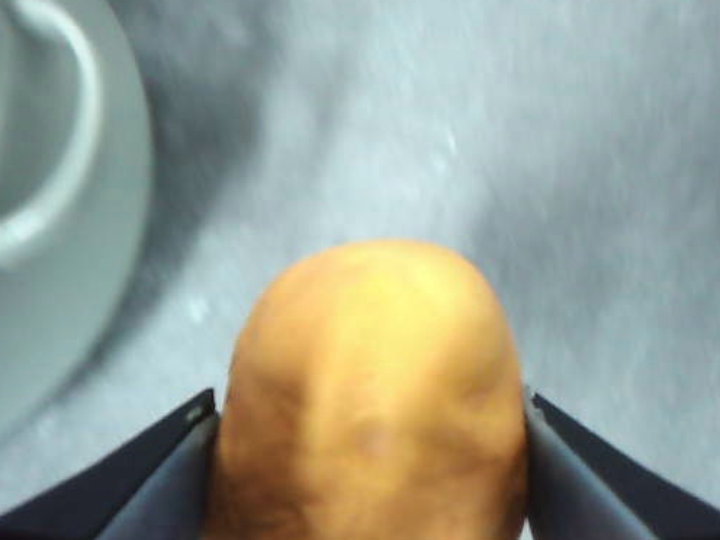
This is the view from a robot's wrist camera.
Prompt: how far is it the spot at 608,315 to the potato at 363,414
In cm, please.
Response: 19.7 cm

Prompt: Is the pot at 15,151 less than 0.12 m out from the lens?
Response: no

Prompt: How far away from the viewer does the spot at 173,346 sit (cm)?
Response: 28.5 cm

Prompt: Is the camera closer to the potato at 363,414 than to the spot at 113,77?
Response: yes

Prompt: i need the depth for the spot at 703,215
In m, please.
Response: 0.262 m

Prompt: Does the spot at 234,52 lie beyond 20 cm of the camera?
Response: yes

